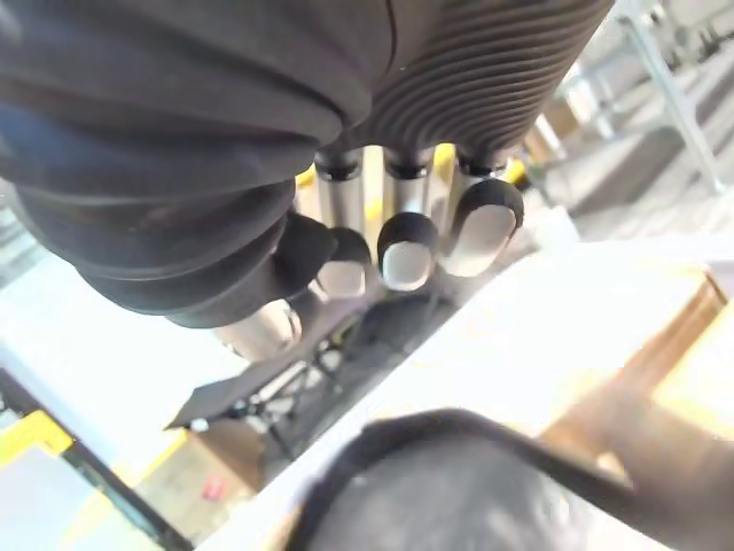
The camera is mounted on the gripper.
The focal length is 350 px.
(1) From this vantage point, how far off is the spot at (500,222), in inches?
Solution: 3.7 inches
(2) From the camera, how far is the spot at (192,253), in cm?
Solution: 5.1 centimetres
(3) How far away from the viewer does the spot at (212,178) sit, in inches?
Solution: 1.8 inches
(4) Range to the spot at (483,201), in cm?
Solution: 8.8 centimetres
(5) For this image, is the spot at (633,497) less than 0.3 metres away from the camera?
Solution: yes
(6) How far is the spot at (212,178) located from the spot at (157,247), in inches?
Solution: 0.5 inches
